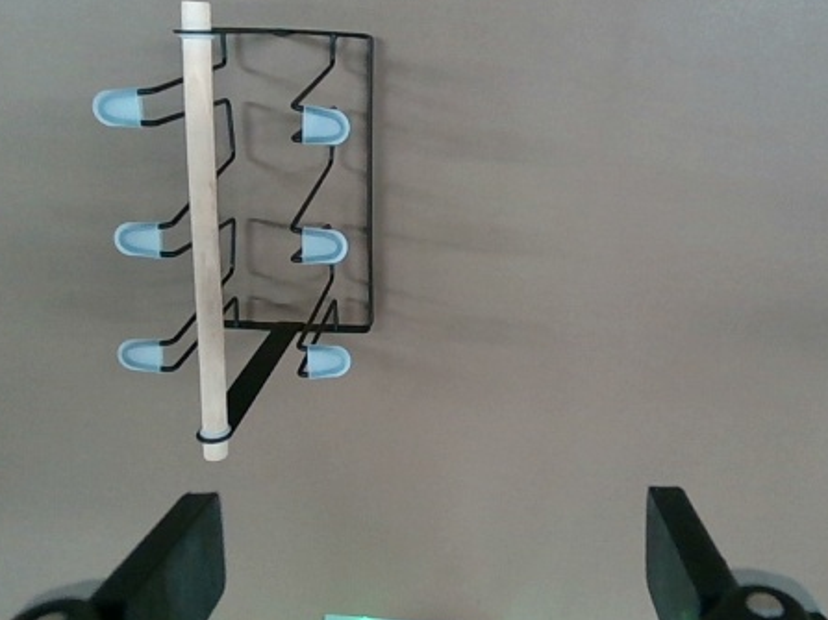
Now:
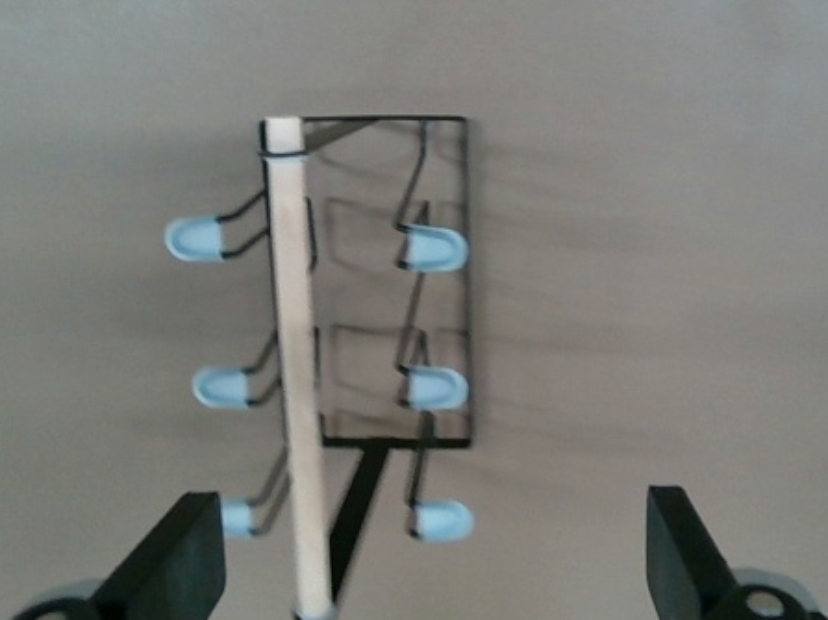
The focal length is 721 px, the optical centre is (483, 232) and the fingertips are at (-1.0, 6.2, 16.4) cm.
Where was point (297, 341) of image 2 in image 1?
[202, 192]
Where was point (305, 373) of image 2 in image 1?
[209, 221]
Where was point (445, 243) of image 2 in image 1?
[336, 122]
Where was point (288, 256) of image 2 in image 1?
[196, 117]
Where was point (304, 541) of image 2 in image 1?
[206, 366]
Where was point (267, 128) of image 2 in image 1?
[182, 9]
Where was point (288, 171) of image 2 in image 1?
[198, 46]
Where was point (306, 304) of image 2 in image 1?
[213, 163]
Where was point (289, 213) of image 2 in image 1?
[198, 82]
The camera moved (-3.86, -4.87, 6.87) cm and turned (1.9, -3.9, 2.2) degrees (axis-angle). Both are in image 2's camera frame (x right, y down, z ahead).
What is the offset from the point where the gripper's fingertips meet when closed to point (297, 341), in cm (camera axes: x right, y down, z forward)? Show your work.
Match in image 1: (202, 192)
Lens distortion: small
With the camera's turn undone = (202, 192) rotated by (-1.9, 3.9, -2.2) degrees = (257, 226)
Shift in y = 226 - 341 = -115 px
Pixels from centre = 226 - 232 = -6 px
Depth = (focal length * move down - pixels from centre * move ahead) / shift = (721 * (-4.87) - (-6) * 6.87) / (-115) = (-3511.27 - (-41.22)) / (-115) = -3470.05 / (-115) = 30.2 cm
Right of the camera = (x - centre x) * depth / focal length = (297 - 483) * 30.2 / 721 = -7.8 cm
Down from the camera = (y - centre y) * depth / focal length = (341 - 232) * 30.2 / 721 = 4.6 cm
Offset = (right, down, depth) - fingertips = (-7.8, 4.6, 30.2) - (-1.0, 6.2, 16.4) = (-6.8, -1.6, 13.8) cm
Is that point where the fingertips would close? no
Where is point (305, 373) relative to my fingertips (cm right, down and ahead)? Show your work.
Match in image 1: (209, 221)
Lens distortion: small
With the camera's turn undone = (209, 221) rotated by (-1.9, 3.9, -2.2) degrees = (264, 254)
Shift in y = 254 - 373 = -119 px
Pixels from centre = 254 - 232 = 22 px
Depth = (focal length * move down - pixels from centre * move ahead) / shift = (721 * (-4.87) - 22 * 6.87) / (-119) = (-3511.27 - 151.14) / (-119) = -3662.41 / (-119) = 30.8 cm
Right of the camera = (x - centre x) * depth / focal length = (305 - 483) * 30.8 / 721 = -7.6 cm
Down from the camera = (y - centre y) * depth / focal length = (373 - 232) * 30.8 / 721 = 6.0 cm
Offset = (right, down, depth) - fingertips = (-7.6, 6.0, 30.8) - (-1.0, 6.2, 16.4) = (-6.6, -0.2, 14.4) cm
Is that point where the fingertips would close? no
